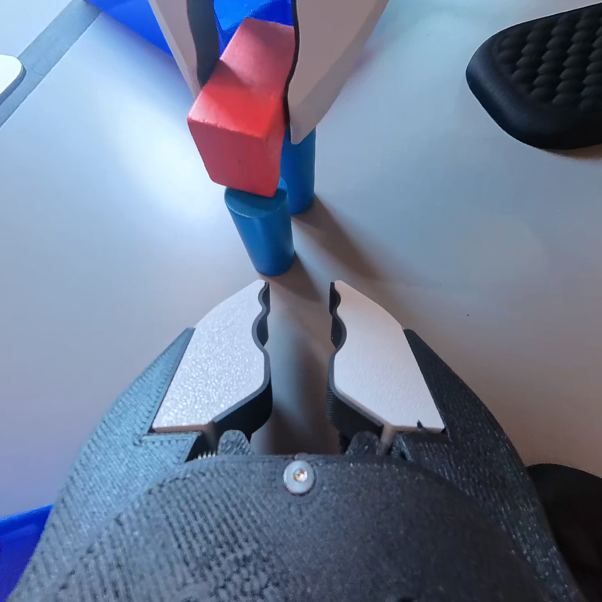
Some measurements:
From the camera's point of view, which is nearer: the point at column 234, row 211 or the desk at column 425, row 243?
=> It's the point at column 234, row 211.
From the camera's point of view, which is nearer: the blue bin at column 127, row 18 or the point at column 6, row 441?
=> It's the point at column 6, row 441.
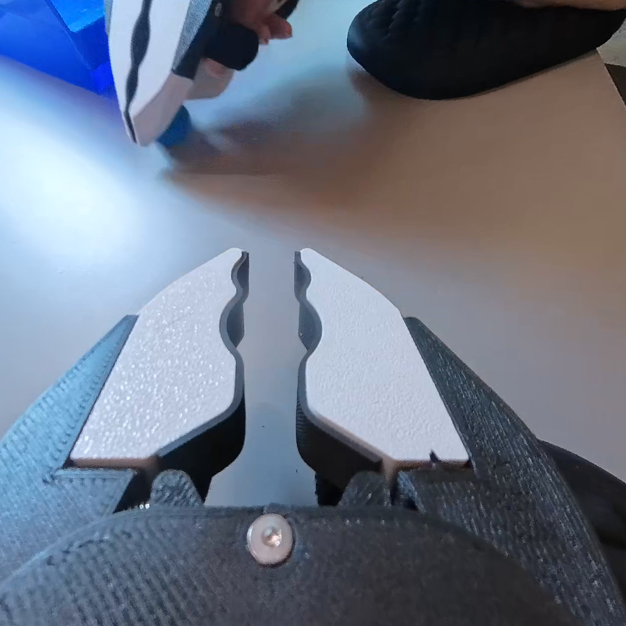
From the camera's point of view, which is nearer: the point at column 439, row 367 or the point at column 91, row 273?
=> It's the point at column 439, row 367.
From the camera's point of view, which is nearer: the point at column 78, row 10 or the point at column 577, row 452?
=> It's the point at column 577, row 452.
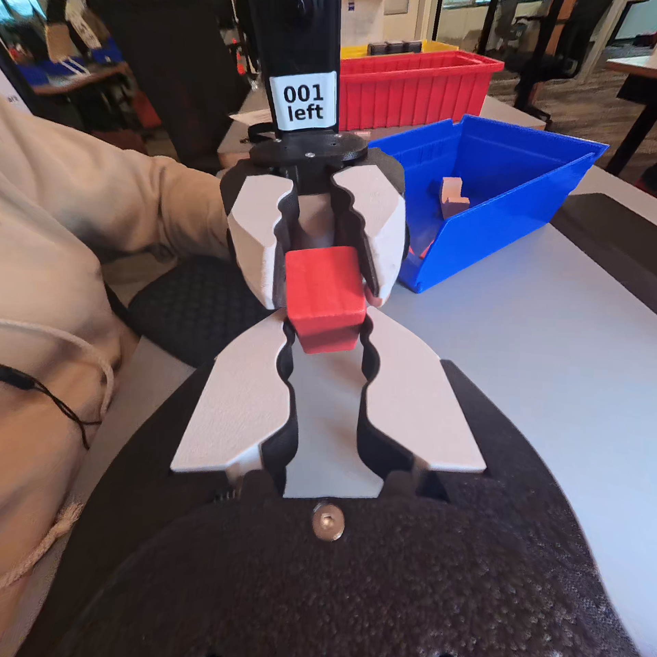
From the camera's point of view, which is nearer: the point at column 49, row 329 or the point at column 612, row 290?
=> It's the point at column 49, row 329.
From the camera's point of view, which is nearer: the red bin at column 409, row 92 or the blue bin at column 516, row 220?
=> It's the blue bin.
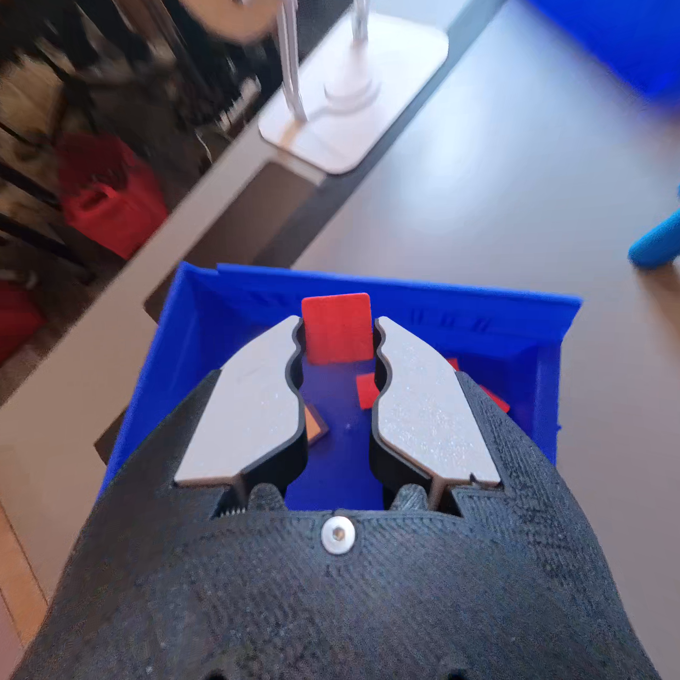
From the camera's point of view, which is nearer: the red block at column 336, row 331 or the orange-brown block at column 314, row 428?
=> It's the red block.
From the camera's point of view, which is nearer: the point at column 653, row 25 or the point at column 37, row 298?
=> It's the point at column 653, row 25.
